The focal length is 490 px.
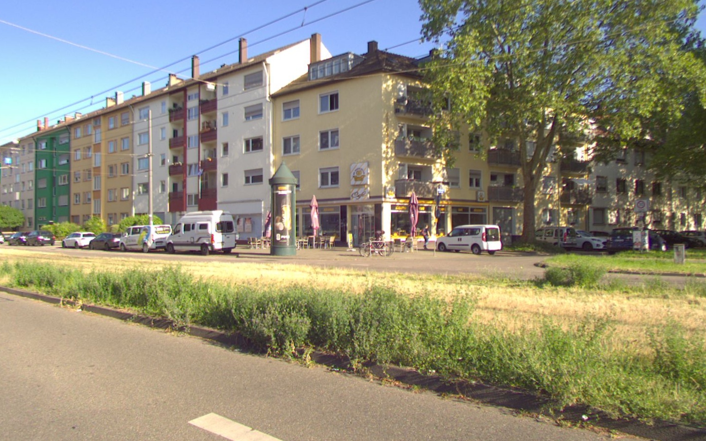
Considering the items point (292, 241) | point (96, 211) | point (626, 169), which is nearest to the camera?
point (292, 241)

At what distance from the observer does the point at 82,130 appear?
61.8m

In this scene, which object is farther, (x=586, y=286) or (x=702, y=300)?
(x=586, y=286)

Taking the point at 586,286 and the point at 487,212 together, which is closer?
the point at 586,286

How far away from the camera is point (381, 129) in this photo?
115 ft

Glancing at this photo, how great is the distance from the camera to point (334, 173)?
4108 centimetres

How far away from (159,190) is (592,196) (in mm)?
42902

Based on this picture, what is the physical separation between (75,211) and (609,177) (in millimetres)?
63527

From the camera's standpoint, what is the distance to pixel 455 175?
1543 inches

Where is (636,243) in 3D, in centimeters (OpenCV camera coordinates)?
(1458, 115, 2679)

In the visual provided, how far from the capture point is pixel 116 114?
56352 millimetres

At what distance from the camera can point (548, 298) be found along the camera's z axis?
946 centimetres

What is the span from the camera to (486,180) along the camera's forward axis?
1618 inches

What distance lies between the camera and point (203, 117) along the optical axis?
154 feet

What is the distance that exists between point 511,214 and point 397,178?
1327 cm

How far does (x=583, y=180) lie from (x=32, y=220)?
243 ft

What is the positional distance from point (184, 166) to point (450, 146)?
2764cm

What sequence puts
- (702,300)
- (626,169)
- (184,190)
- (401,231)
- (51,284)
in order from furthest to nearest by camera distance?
1. (626,169)
2. (184,190)
3. (401,231)
4. (51,284)
5. (702,300)

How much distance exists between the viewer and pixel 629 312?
7.91 metres

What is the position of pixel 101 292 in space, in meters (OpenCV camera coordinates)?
(-4.62, 1.29, 8.74)

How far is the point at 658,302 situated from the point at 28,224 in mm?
84890

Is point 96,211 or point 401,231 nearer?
point 401,231

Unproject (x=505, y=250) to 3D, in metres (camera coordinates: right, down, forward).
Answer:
(10.75, 2.04, 36.05)
